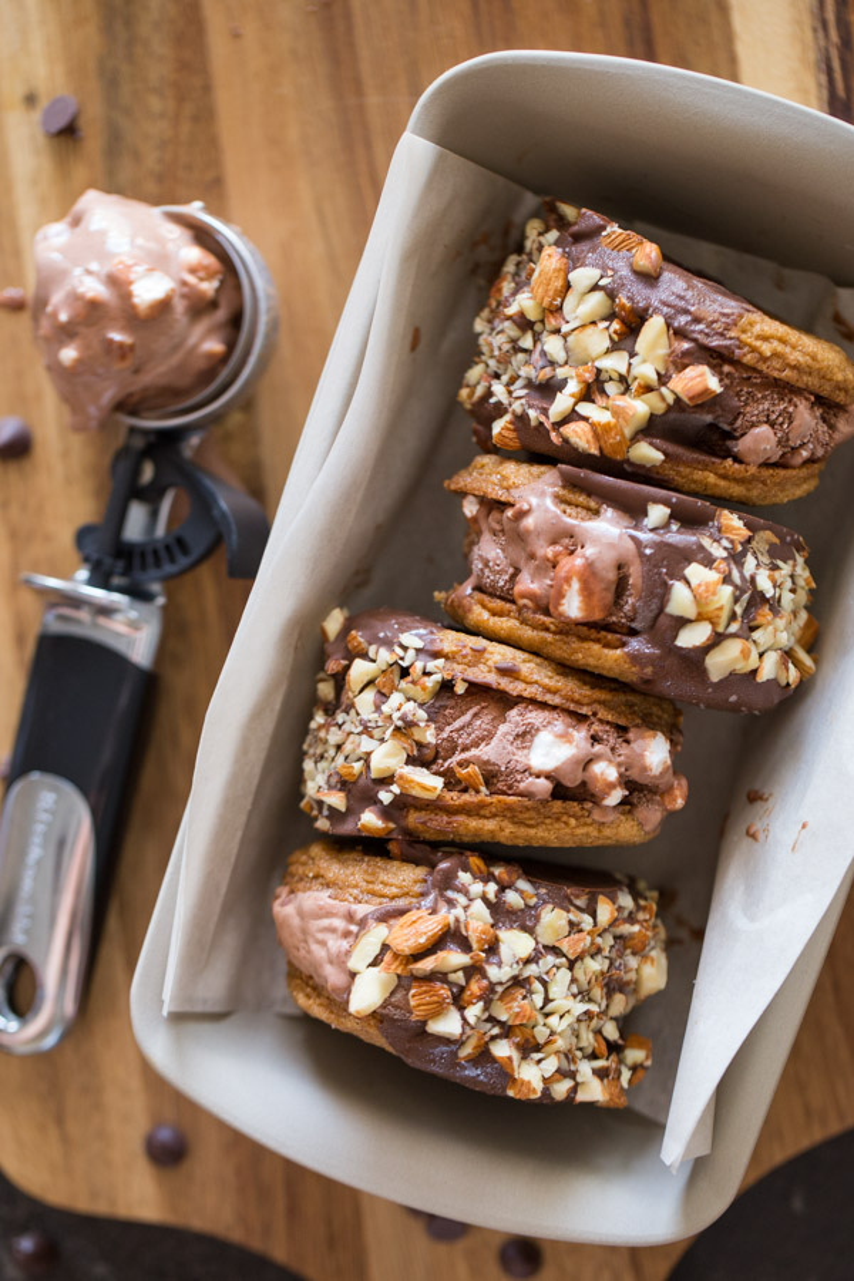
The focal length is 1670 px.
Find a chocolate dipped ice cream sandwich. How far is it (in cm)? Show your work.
Pixel: (476, 965)
Opposite edges: (273, 908), (629, 1008)
Size in the image = sqrt((629 - 273)^2 + (1008 - 908)^2) = 370 px
Physical size ≈ 8.1 cm
Distance = focal length * physical size / size in the image = 1670 * 8.1 / 370 = 36.6 cm
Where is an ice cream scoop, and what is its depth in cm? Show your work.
Pixel: (133, 306)
Opposite edges: (130, 412), (138, 201)
Size in the image = sqrt((138 - 130)^2 + (412 - 201)^2) = 211 px
Physical size ≈ 5.2 cm
Distance = focal length * physical size / size in the image = 1670 * 5.2 / 211 = 41.2 cm
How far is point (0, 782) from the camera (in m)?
0.460
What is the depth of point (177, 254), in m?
0.411
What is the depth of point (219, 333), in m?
0.419
